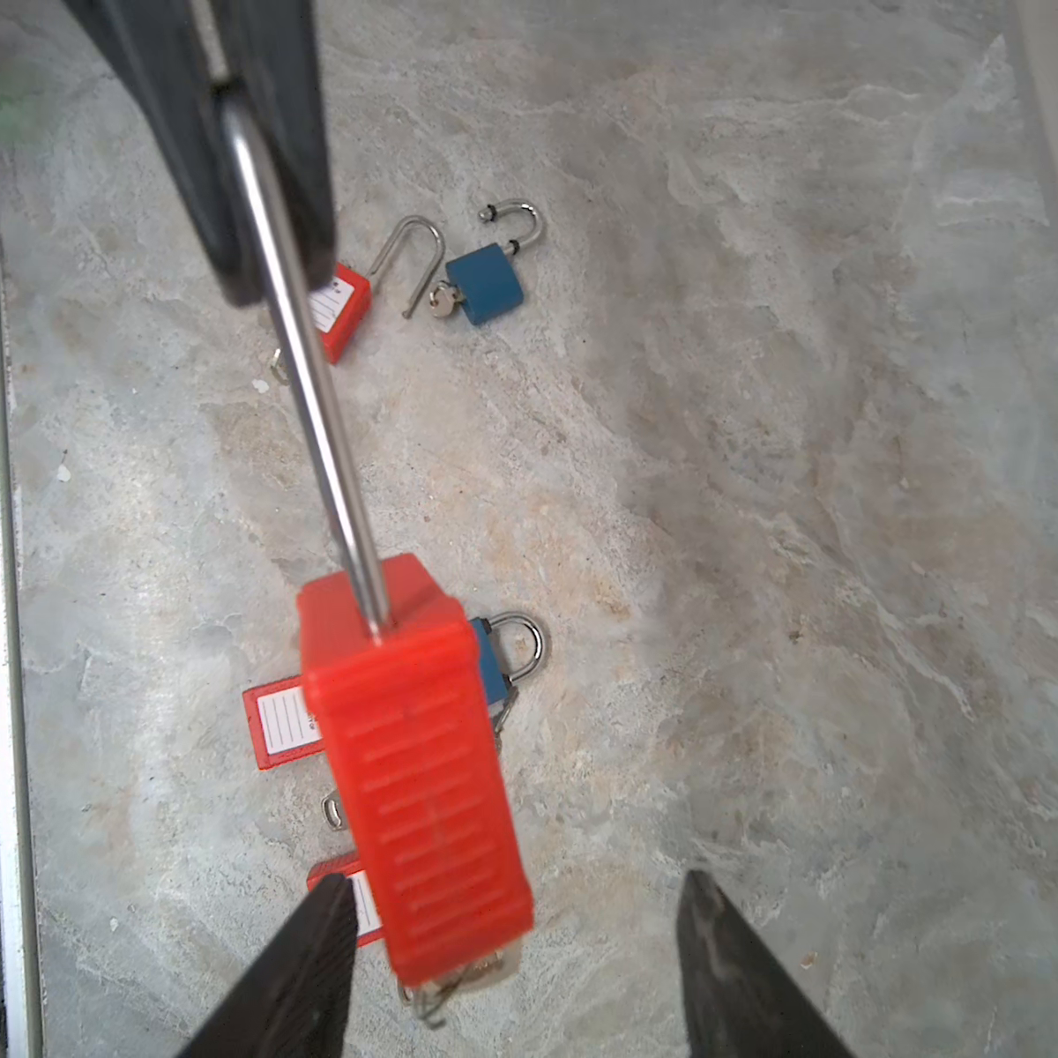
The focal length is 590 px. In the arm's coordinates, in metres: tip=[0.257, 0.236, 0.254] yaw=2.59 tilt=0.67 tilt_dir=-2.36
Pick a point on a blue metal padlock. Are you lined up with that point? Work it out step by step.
Blue metal padlock: pixel (480, 288)
Going straight down, the gripper lands at: (492, 911)
Gap right in the picture ≈ 0.032 m, after correcting for the viewing angle (in raw pixels, the point is left of the landing spot)
Gap up in the picture ≈ 0.249 m
Picture right, in the arm's axes = (cos(yaw), sin(yaw)) = (cos(2.59), sin(2.59)) = (-0.852, 0.524)
Picture up, in the arm's axes = (-sin(yaw), cos(yaw)) = (-0.524, -0.852)
Move = gap right · picture right + gap up · picture up = 0.032 · (-0.852, 0.524) + 0.249 · (-0.524, -0.852) = (-0.158, -0.195) m
New position = tip + move = (0.257, 0.236) + (-0.158, -0.195) = (0.099, 0.041) m
Distance to move = √((-0.158)² + (-0.195)²) = 0.251 m
Lined up (within 0.02 m)? 0.251 ≥ 0.02, so no
